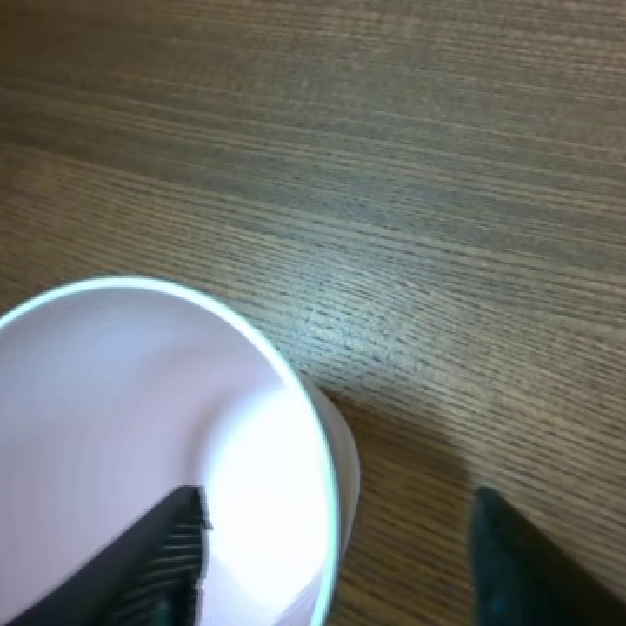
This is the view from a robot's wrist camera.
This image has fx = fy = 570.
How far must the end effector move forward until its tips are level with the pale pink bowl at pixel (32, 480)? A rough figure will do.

2 cm

